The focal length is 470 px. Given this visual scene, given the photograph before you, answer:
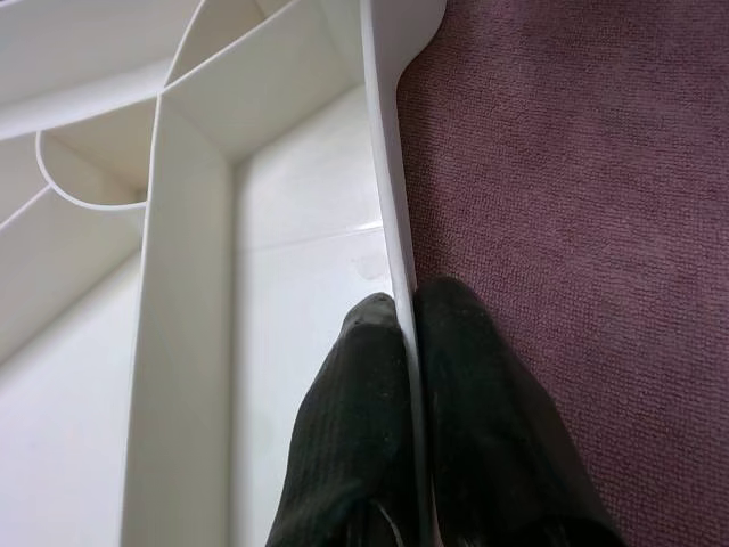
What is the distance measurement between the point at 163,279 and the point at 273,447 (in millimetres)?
53

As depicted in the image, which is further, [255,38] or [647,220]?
[255,38]

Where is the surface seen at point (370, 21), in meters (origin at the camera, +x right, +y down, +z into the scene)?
(0.000, -0.062, 0.113)

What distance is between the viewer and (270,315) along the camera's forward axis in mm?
134

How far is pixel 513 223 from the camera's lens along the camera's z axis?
118 mm

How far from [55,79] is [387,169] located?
0.17 metres

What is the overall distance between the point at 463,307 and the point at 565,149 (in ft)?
0.22

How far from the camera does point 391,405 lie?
61mm

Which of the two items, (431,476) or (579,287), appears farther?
(579,287)

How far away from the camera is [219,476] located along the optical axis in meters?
0.12

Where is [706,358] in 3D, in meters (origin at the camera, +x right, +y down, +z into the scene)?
(0.072, 0.019, 0.097)

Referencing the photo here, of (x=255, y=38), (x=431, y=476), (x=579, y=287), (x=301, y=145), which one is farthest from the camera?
(x=301, y=145)

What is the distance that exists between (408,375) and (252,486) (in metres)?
0.07

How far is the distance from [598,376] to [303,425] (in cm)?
7.1

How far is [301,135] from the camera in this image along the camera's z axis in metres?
0.16

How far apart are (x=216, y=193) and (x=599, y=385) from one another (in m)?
0.12

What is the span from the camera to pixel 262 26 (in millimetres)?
131

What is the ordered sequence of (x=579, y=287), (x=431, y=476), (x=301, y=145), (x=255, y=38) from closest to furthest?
(x=431, y=476) < (x=579, y=287) < (x=255, y=38) < (x=301, y=145)

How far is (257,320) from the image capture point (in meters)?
0.13

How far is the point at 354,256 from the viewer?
0.440ft

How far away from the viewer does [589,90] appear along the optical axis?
0.407 feet

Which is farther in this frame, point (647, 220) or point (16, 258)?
point (16, 258)

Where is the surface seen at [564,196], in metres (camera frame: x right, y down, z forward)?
(0.050, -0.019, 0.117)
